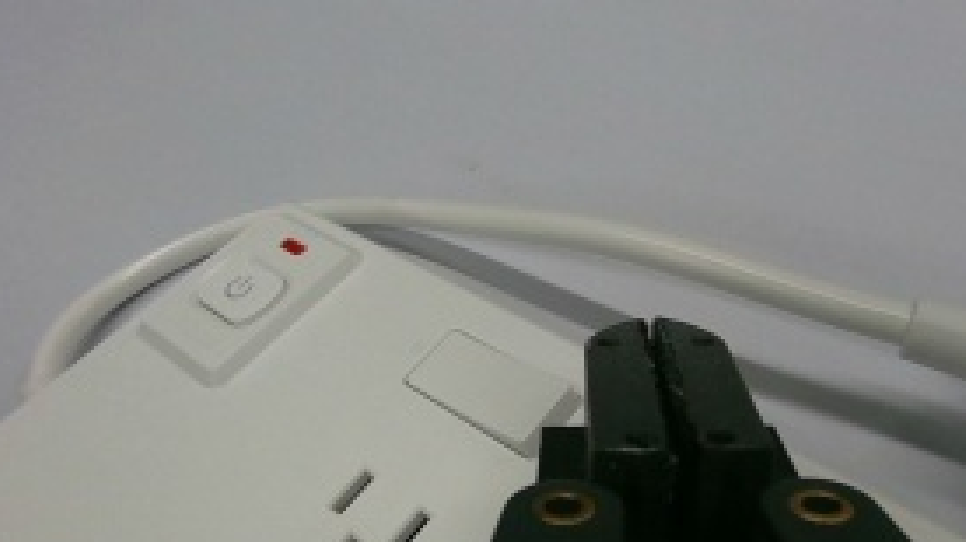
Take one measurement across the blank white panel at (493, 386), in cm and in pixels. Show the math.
True span: about 1.3 cm
Opposite edges: (472, 421), (511, 358)
Apparent span = sqrt((511 - 472)^2 + (421 - 358)^2) = 74 px
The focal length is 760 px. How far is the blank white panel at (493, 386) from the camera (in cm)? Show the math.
Distance = focal length * true span / apparent span = 760 * 1.3 / 74 = 13.4 cm
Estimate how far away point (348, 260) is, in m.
0.150
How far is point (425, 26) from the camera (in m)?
0.261
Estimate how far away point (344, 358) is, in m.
0.136
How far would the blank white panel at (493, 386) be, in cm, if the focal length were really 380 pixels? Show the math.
Distance = focal length * true span / apparent span = 380 * 1.3 / 74 = 6.7 cm
